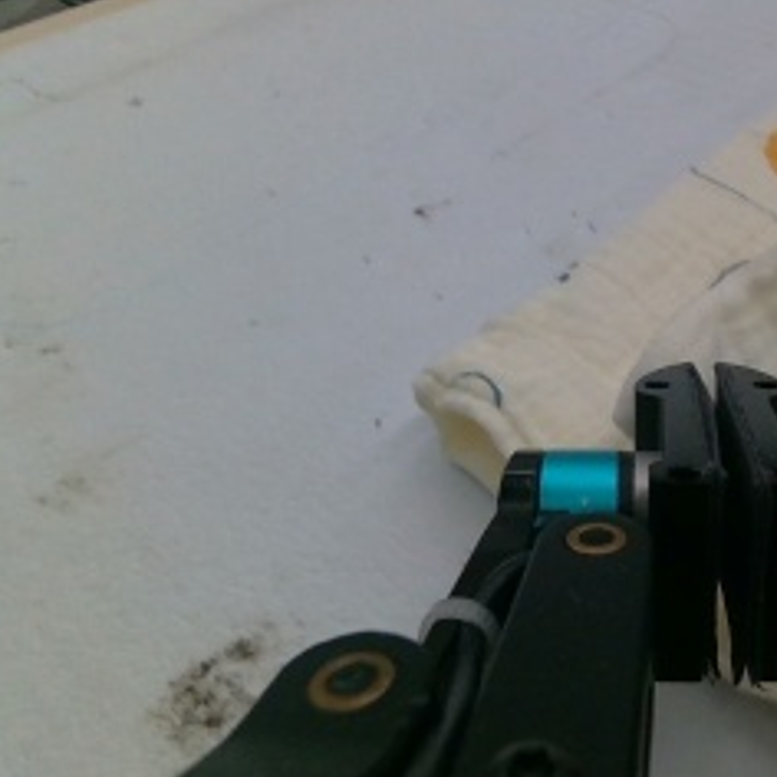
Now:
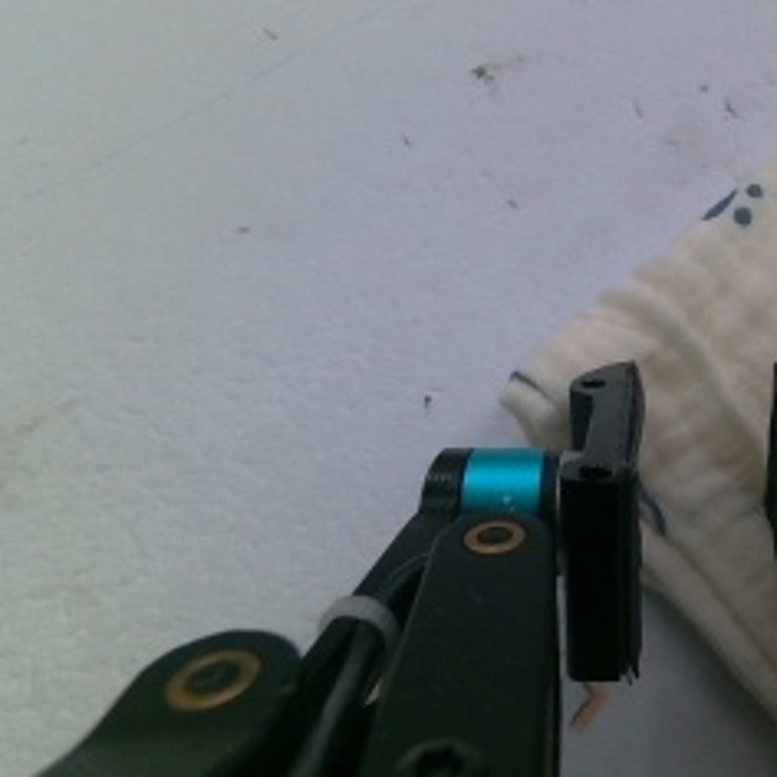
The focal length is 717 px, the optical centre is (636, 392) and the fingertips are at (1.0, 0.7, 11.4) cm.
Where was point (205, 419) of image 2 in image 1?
[227, 441]
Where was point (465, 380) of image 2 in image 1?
[404, 408]
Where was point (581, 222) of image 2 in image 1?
[485, 306]
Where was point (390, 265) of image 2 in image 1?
[354, 340]
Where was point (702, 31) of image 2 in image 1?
[575, 175]
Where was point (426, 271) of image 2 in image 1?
[379, 343]
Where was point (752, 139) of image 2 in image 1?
[605, 246]
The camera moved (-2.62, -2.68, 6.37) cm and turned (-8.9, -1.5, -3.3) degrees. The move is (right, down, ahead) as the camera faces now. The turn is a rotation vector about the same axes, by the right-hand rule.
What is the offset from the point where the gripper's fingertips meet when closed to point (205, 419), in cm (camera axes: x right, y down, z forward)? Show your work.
Match in image 1: (227, 441)
Lens distortion: small
Without the rotation = (227, 441) rotated by (8.9, 1.5, 3.3) degrees = (251, 307)
Parallax in y = 307 - 419 = -112 px
Pixels from centre = 307 - 392 = -85 px
Depth = (focal length * move down - pixels from centre * move ahead) / parallax = (717 * (-2.68) - (-85) * 6.37) / (-112) = (-1921.56 - (-541.45)) / (-112) = -1380.11 / (-112) = 12.3 cm
Right of the camera = (x - centre x) * depth / focal length = (205 - 636) * 12.3 / 717 = -7.4 cm
Down from the camera = (y - centre y) * depth / focal length = (419 - 392) * 12.3 / 717 = 0.5 cm
Offset = (right, down, depth) - fingertips = (-7.4, 0.5, 12.3) - (1.0, 0.7, 11.4) = (-8.4, -0.2, 0.9) cm
Is that point where the fingertips would close? no
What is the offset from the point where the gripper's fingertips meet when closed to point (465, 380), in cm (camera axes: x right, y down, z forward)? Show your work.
Match in image 1: (404, 408)
Lens distortion: small
Without the rotation = (404, 408) rotated by (8.9, 1.5, 3.3) degrees = (425, 283)
Parallax in y = 283 - 380 = -97 px
Pixels from centre = 283 - 392 = -109 px
Depth = (focal length * move down - pixels from centre * move ahead) / parallax = (717 * (-2.68) - (-109) * 6.37) / (-97) = (-1921.56 - (-694.33)) / (-97) = -1227.23 / (-97) = 12.7 cm
Right of the camera = (x - centre x) * depth / focal length = (465 - 636) * 12.7 / 717 = -3.0 cm
Down from the camera = (y - centre y) * depth / focal length = (380 - 392) * 12.7 / 717 = -0.2 cm
Offset = (right, down, depth) - fingertips = (-3.0, -0.2, 12.7) - (1.0, 0.7, 11.4) = (-4.0, -0.9, 1.3) cm
Is that point where the fingertips would close? no
